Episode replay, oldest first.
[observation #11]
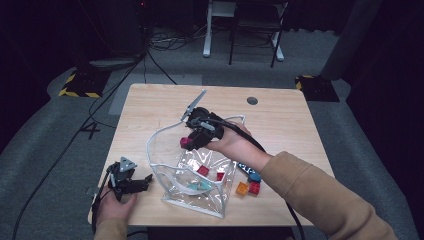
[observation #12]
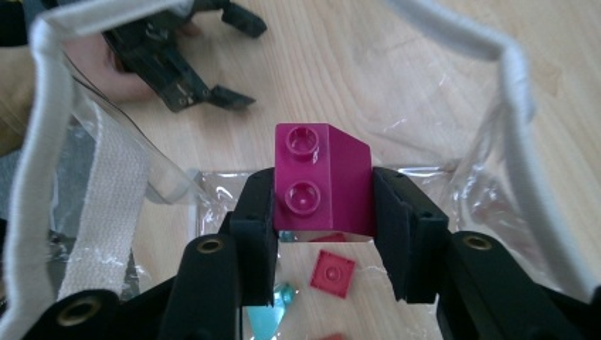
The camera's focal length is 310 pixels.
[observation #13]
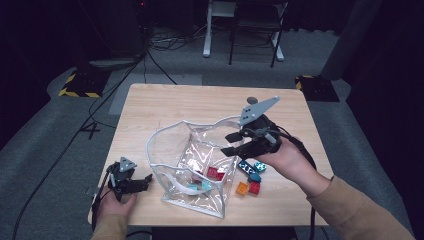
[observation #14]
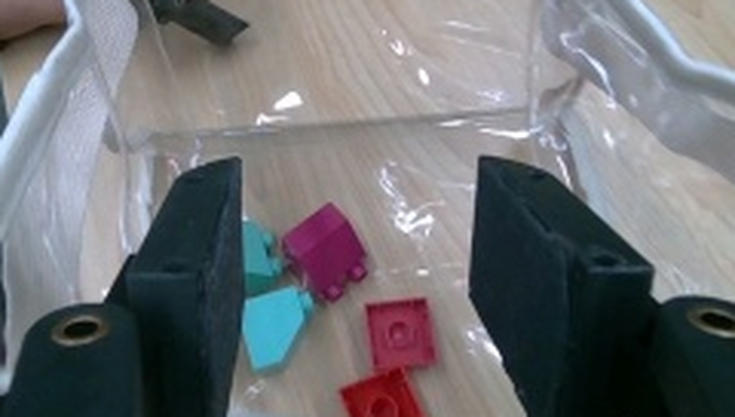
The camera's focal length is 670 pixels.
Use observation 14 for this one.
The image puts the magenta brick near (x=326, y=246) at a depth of 32.0 cm.
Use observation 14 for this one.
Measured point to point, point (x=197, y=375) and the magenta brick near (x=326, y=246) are 24.8 cm apart.
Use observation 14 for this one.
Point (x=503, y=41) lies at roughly 40.5 cm from the camera.
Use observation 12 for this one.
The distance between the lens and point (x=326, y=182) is 8.6 cm.
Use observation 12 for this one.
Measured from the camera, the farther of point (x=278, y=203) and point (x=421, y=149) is point (x=421, y=149).
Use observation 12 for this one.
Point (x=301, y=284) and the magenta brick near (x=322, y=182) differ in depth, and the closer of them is the magenta brick near (x=322, y=182).
